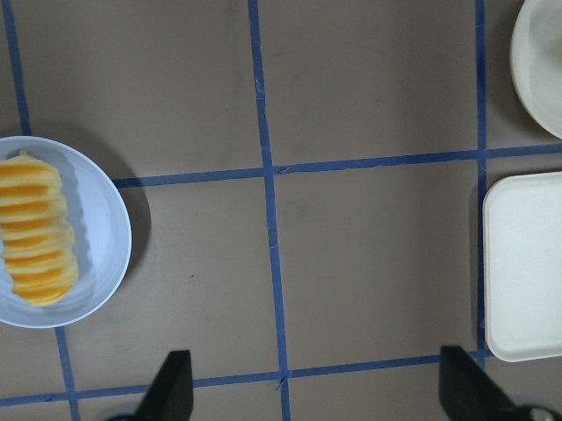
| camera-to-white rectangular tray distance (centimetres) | 46.6 |
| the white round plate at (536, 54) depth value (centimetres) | 43.6 |
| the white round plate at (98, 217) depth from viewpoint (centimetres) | 43.8 |
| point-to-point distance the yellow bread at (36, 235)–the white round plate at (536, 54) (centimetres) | 54.7 |
